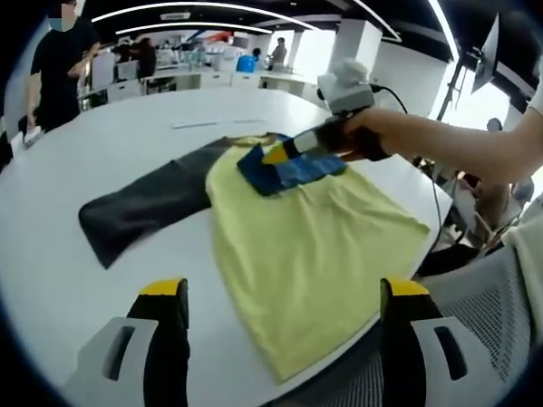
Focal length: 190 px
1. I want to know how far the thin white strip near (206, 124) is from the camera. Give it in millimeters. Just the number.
492
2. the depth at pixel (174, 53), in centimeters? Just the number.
367.3
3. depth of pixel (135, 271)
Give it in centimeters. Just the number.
15.9
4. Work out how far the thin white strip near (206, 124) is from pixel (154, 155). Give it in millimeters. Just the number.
204
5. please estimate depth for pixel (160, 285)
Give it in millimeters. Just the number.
90
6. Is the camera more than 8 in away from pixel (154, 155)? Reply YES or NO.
YES.
